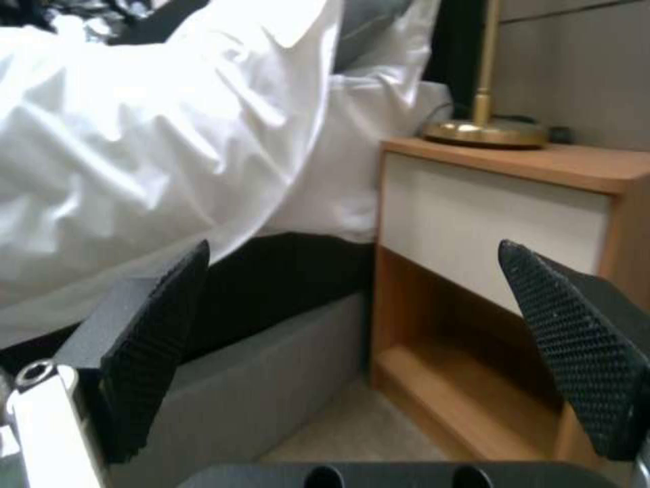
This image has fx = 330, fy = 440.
Compute the depth of the point at (202,185) in camera coordinates. Give it in m. 0.428m
Does the point at (162,190) lie beyond 1m of the camera? No
If I'm looking through this camera, how far away is the point at (580,55)? Give it in m. 0.642m
Where along the depth axis is the point at (93,202), counting from the camera? Give it in m. 0.372m
how far behind the point at (38,314), depth-wise, is the point at (196,51)? Give it in m. 0.071m
The point at (196,51) to the point at (38,314), how far? Give it in m. 0.308m
Checking: how far is the point at (394,200) from my camera right now? Give it in m. 0.650m
